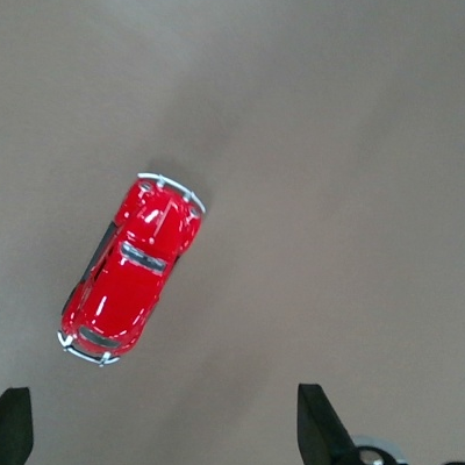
(1) Horizontal alignment with the glossy red beetle toy at (x=107, y=309) requires moving which way, left or right?
Solution: left
(2) If the end effector travels 17 centimetres straight along where it's pointed, does it stop short of the glossy red beetle toy at (x=107, y=309)? Answer yes or no.
Solution: no
